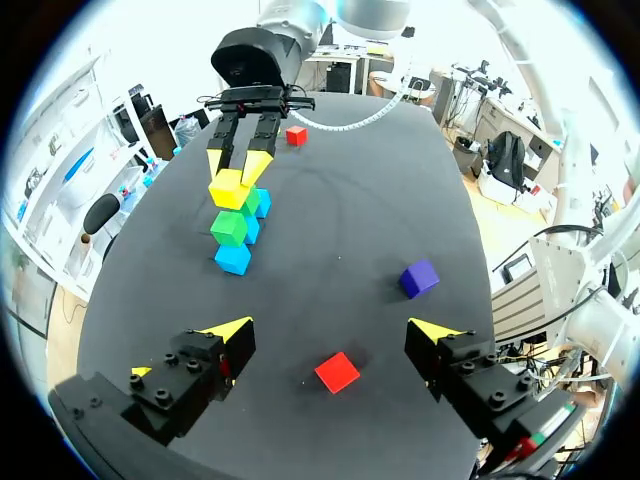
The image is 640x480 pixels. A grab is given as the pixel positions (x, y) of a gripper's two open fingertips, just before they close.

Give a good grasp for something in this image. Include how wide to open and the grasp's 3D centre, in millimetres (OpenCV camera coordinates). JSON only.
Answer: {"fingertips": [[413, 263], [418, 303]], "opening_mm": 53, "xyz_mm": [103, 45, 233]}

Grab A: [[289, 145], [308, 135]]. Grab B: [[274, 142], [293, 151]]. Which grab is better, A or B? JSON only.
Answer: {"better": "A", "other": "misses"}

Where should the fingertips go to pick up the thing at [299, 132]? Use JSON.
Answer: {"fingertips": [[280, 136], [311, 143]]}

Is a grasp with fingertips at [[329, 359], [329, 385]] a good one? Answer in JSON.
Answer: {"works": false, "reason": "too_narrow"}

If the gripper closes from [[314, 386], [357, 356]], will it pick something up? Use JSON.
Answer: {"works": true}

